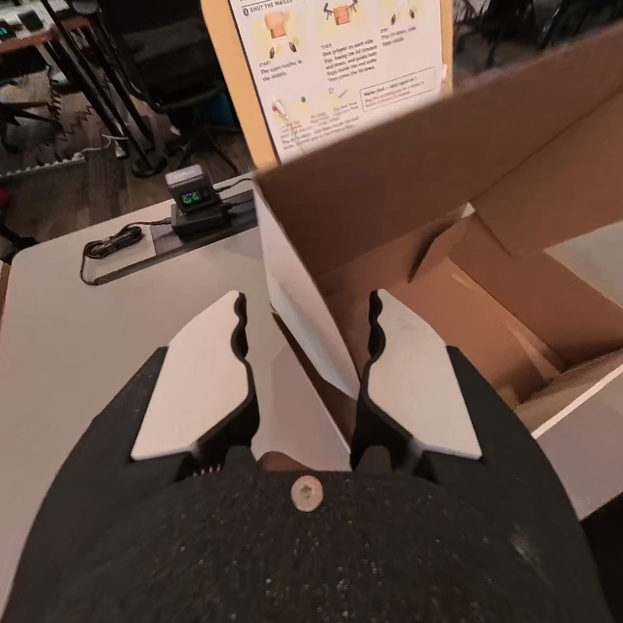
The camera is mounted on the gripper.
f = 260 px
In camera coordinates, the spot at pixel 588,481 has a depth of 28.2 centimeters.
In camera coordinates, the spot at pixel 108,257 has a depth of 50.9 centimeters.
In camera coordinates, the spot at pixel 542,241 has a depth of 30.1 centimeters.
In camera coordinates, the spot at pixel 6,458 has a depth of 34.0 centimeters.
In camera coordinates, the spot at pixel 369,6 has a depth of 33.8 centimeters.
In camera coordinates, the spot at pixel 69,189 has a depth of 179.6 centimeters.
